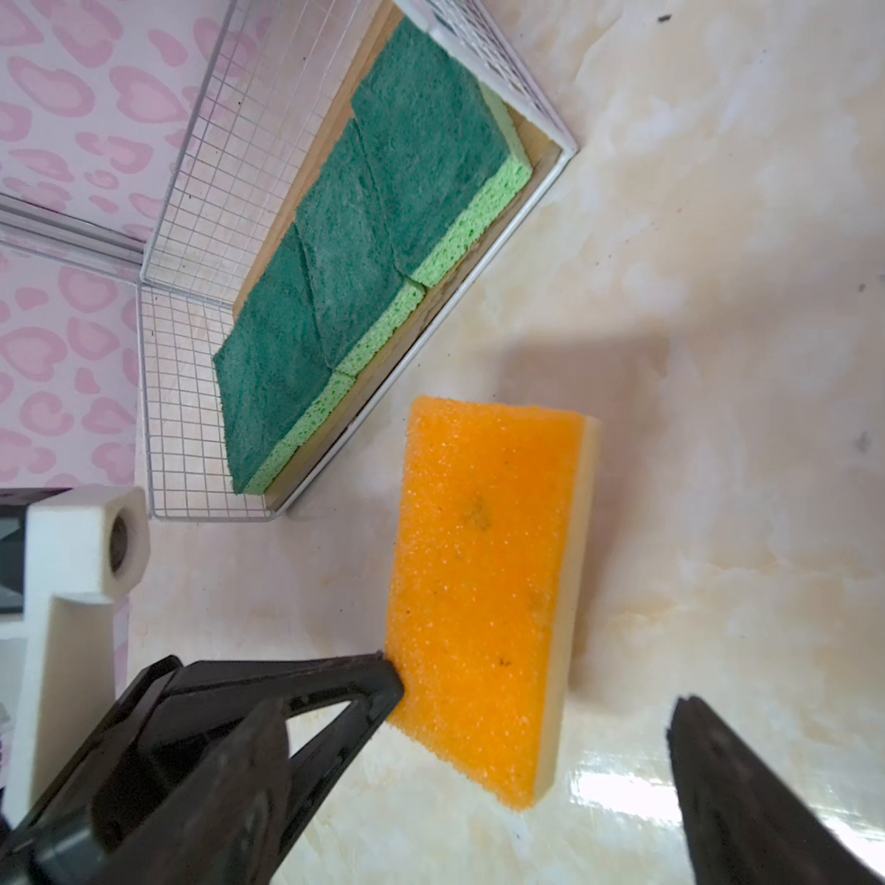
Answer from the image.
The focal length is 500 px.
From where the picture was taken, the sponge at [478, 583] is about 164mm away.
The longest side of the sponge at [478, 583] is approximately 114mm.
